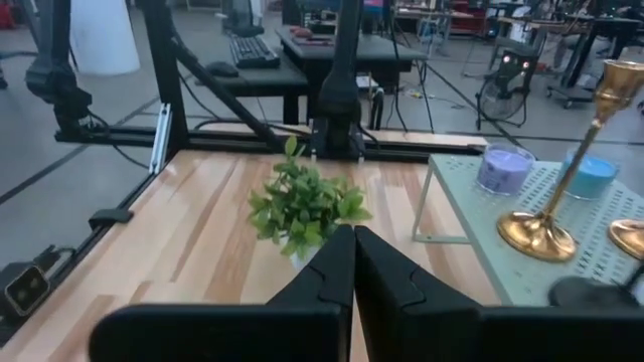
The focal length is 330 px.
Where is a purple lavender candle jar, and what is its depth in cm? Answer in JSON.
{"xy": [506, 164], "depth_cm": 36.3}
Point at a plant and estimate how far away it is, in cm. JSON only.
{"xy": [309, 201], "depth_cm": 39.3}
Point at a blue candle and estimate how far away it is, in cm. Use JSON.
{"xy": [594, 177], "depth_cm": 35.6}
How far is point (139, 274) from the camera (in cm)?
43.9
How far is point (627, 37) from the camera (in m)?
3.645
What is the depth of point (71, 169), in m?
1.986
